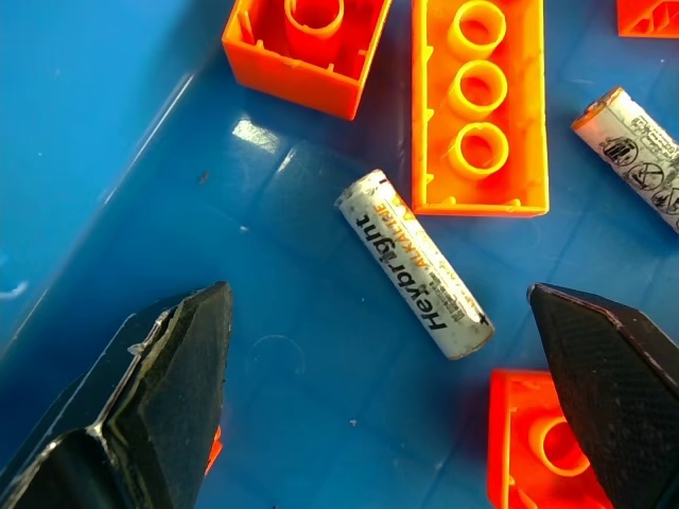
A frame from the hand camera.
Measured in 3D, the distance from the point at [595, 405] to the point at [318, 237] is 2.7 in.
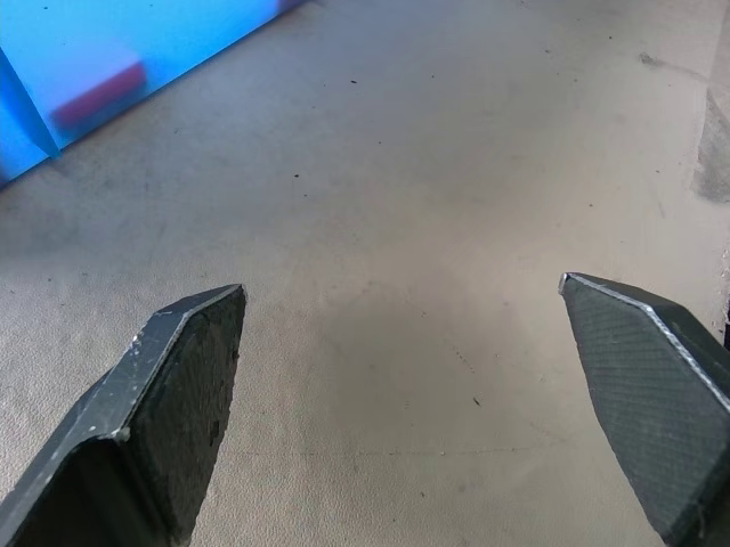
Measured in 3D, the distance from the point at [598, 210] to the point at [607, 375] is 3.3 in.
